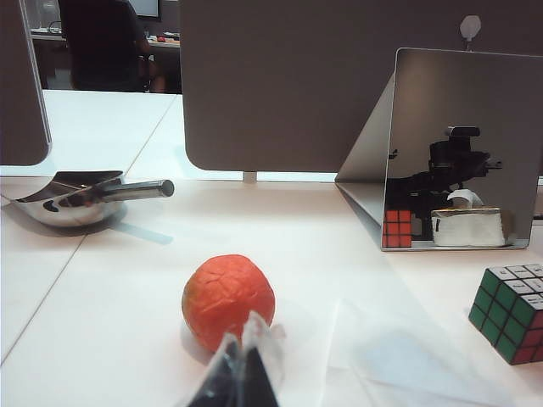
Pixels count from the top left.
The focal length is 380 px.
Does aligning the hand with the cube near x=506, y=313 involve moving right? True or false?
true
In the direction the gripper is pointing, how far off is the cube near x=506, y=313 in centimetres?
17.2 centimetres
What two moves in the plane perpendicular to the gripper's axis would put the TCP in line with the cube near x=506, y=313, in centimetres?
right by 19.5 centimetres, down by 15.3 centimetres
